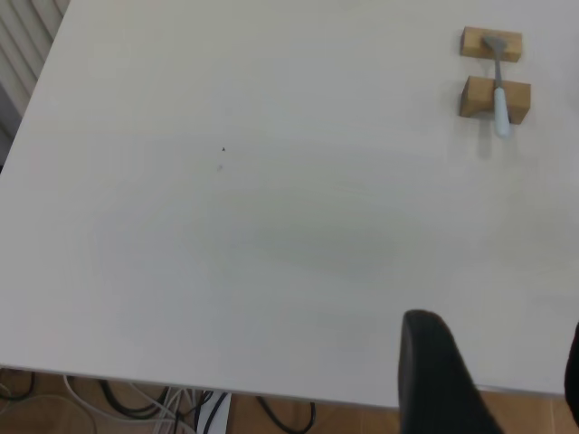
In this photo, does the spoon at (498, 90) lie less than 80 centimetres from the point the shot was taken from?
Yes
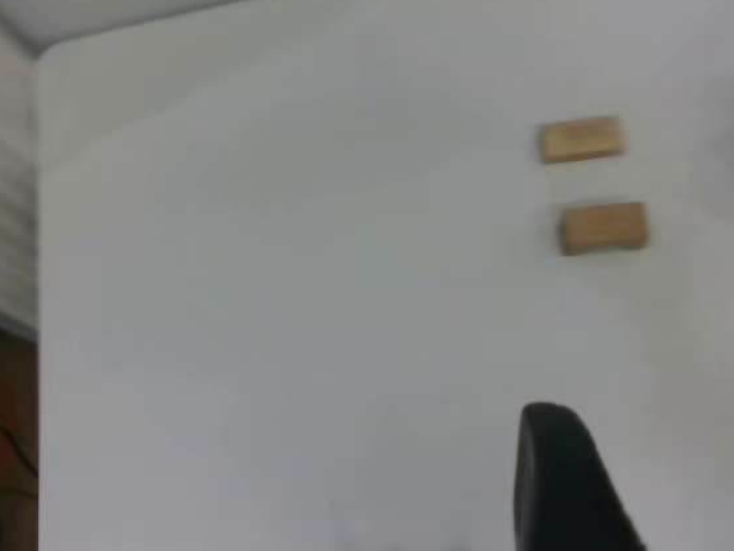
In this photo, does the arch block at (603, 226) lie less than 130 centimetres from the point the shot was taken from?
Yes
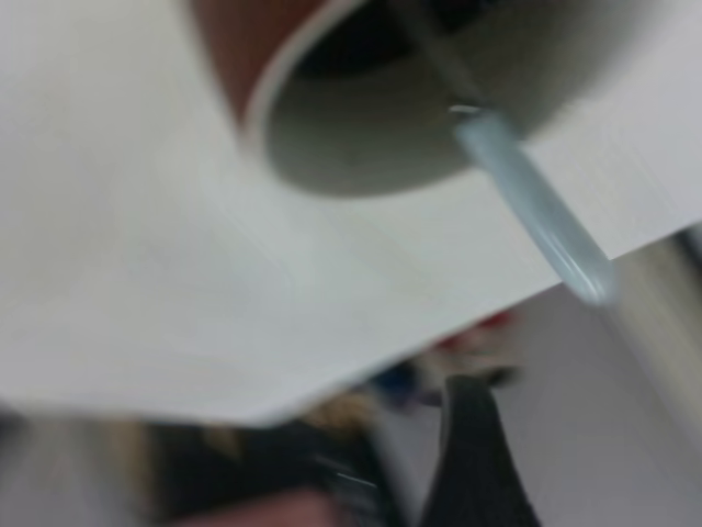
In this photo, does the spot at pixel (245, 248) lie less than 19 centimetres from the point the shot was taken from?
No
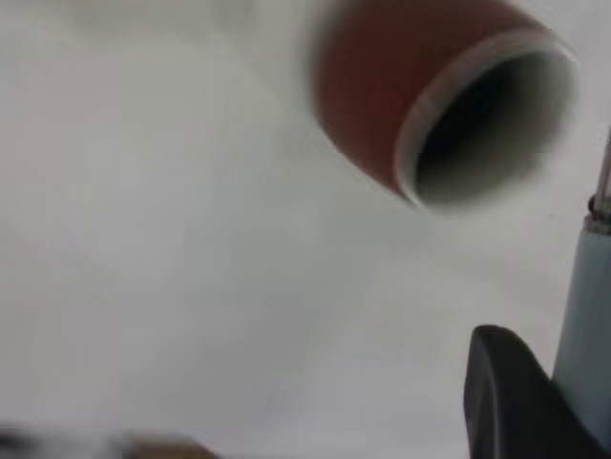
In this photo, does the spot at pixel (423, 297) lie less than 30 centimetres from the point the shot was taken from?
No
